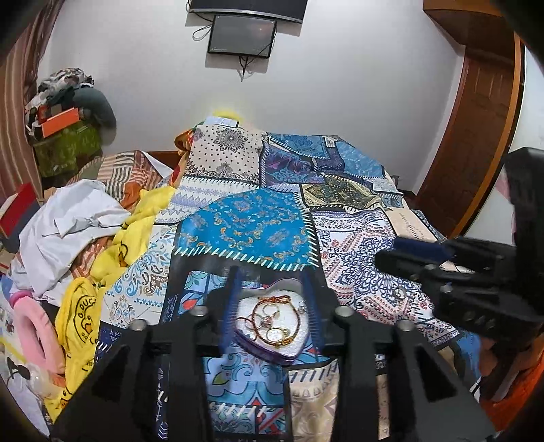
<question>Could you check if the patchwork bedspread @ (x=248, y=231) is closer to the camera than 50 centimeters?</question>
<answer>Yes.</answer>
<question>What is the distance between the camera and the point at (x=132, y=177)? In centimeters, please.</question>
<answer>~74.2 centimeters.</answer>
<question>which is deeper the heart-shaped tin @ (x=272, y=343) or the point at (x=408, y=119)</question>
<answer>The point at (x=408, y=119).</answer>
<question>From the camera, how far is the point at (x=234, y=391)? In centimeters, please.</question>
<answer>~15.4 centimeters.</answer>
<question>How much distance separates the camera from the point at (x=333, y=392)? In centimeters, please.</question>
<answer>~14.2 centimeters.</answer>
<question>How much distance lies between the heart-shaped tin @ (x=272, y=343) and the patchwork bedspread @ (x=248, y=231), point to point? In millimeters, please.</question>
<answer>~191 millimeters.</answer>
